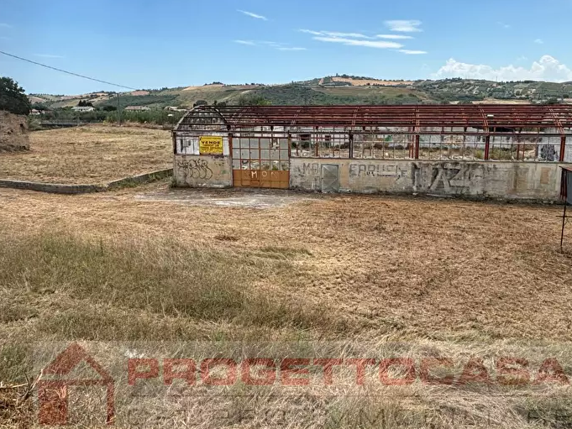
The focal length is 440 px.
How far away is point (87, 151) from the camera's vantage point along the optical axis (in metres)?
32.7

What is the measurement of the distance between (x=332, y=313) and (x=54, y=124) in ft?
191

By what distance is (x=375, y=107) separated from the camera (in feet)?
75.4

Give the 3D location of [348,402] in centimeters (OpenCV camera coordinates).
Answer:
(73, 214, 508)

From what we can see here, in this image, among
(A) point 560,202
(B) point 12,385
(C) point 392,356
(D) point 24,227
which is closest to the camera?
(B) point 12,385

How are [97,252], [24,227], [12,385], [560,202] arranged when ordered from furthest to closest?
[560,202]
[24,227]
[97,252]
[12,385]

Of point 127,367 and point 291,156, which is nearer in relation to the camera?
point 127,367

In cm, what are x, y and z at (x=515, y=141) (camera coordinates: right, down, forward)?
(1049, -335, 1933)

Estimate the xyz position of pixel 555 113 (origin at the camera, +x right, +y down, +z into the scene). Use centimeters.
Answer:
(1310, -490, 2037)

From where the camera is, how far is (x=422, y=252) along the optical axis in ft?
39.2

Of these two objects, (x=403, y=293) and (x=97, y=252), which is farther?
(x=97, y=252)

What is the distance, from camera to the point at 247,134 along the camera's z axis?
70.8 feet

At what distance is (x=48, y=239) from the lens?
11.7 meters

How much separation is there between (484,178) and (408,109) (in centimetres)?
577

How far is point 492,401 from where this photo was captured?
5.34m

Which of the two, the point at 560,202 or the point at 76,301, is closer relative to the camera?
the point at 76,301

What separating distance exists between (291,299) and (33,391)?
14.7 feet

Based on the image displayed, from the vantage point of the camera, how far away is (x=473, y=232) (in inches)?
551

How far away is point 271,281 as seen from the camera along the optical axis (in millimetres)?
9716

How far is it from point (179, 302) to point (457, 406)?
4.99 metres

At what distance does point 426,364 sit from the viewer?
6248mm

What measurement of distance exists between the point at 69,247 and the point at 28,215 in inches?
246

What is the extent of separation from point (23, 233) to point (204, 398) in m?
10.1
